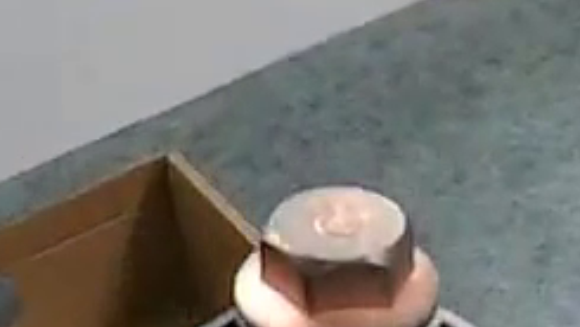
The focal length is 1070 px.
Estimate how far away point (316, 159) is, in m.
0.51
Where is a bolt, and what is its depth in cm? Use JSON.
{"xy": [334, 247], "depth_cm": 11.1}
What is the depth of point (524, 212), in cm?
46.7
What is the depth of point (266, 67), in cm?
59.0
